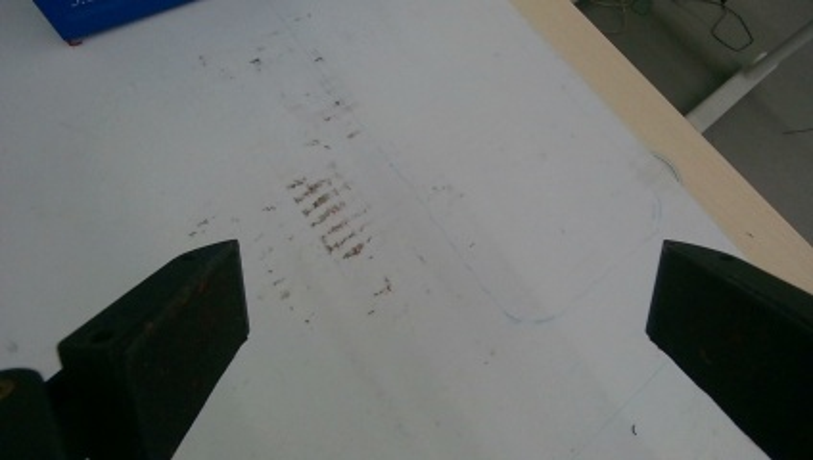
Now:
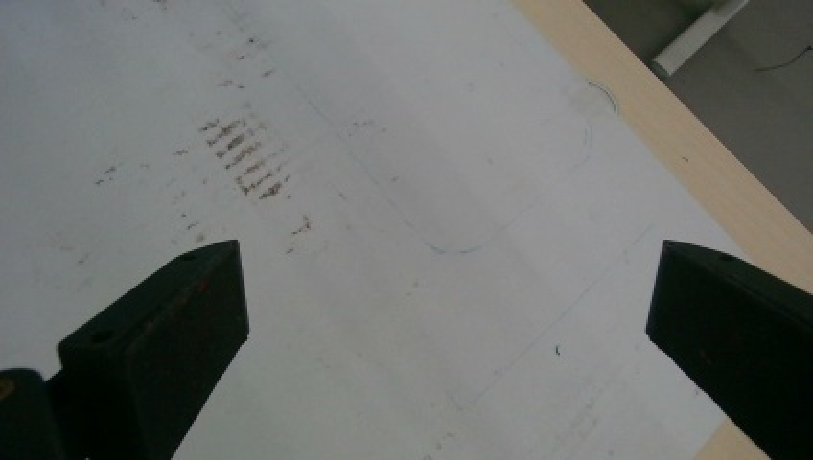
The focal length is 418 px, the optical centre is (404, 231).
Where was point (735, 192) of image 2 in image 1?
[805, 272]
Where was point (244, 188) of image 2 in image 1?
[328, 247]
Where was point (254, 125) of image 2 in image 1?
[338, 185]
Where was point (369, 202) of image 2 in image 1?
[447, 266]
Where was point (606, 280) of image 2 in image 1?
hidden
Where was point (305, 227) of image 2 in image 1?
[386, 289]
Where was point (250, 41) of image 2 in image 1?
[336, 103]
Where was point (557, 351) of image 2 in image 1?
[633, 431]
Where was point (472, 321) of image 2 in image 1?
[548, 393]
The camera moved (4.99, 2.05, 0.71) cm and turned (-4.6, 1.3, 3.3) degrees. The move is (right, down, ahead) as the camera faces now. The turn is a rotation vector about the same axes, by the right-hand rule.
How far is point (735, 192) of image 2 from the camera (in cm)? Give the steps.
Match in image 1: (805, 272)
Lens distortion: small
Corrected for the turn = (805, 272) rotated by (4.6, -1.3, -3.3) degrees = (787, 216)
Disparity in x = 787 - 735 = 52 px
Pixels from centre = 787 - 404 = 383 px
Depth = (focal length * move right - pixels from centre * move ahead) / disparity = (418 * 4.99 - 383 * 0.71) / 52 = (2085.82 - 271.93) / 52 = 1813.89 / 52 = 34.9 cm
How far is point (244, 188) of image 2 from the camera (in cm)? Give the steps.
Match in image 1: (328, 247)
Lens distortion: small
Corrected for the turn = (328, 247) rotated by (4.6, -1.3, -3.3) degrees = (318, 218)
Disparity in x = 318 - 244 = 74 px
Pixels from centre = 318 - 404 = -86 px
Depth = (focal length * move right - pixels from centre * move ahead) / disparity = (418 * 4.99 - (-86) * 0.71) / 74 = (2085.82 - (-61.06)) / 74 = 2146.88 / 74 = 29.0 cm
